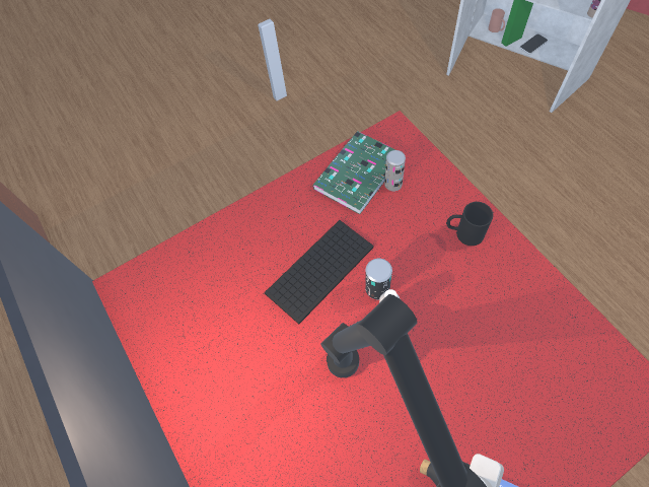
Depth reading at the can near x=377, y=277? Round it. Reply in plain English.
Looks like 1.2 metres.
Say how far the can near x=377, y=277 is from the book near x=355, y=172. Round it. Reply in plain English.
About 0.4 metres.
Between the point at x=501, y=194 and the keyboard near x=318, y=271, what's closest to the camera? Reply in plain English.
The keyboard near x=318, y=271 is nearer.
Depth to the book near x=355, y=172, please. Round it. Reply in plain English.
Close to 1.5 metres.
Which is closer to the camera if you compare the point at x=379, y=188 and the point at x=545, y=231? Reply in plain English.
The point at x=379, y=188 is closer.
